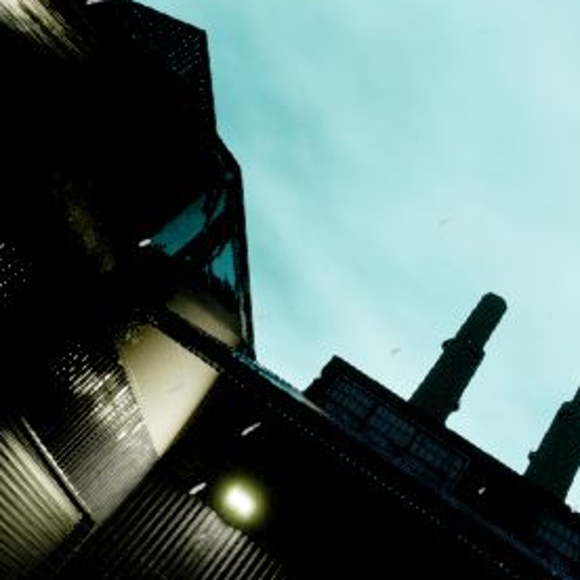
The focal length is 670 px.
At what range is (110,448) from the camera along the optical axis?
463 inches

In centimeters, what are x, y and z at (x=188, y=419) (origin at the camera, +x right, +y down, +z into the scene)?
(-195, 250, 1385)

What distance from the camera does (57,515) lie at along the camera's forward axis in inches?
470

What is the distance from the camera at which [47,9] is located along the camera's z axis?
25.9 feet

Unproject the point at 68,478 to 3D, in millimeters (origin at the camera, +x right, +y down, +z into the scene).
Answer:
(-3360, 2861, 11132)

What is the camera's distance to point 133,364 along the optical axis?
10.9 meters

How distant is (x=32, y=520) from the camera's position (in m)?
11.3

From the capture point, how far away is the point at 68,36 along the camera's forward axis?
845cm

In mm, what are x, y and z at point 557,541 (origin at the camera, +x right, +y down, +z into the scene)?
(6378, 5918, 15781)

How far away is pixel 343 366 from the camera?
1825 centimetres

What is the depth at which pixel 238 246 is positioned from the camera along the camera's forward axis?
11347mm

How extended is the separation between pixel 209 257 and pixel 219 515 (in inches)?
205

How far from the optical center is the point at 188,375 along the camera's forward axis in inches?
501
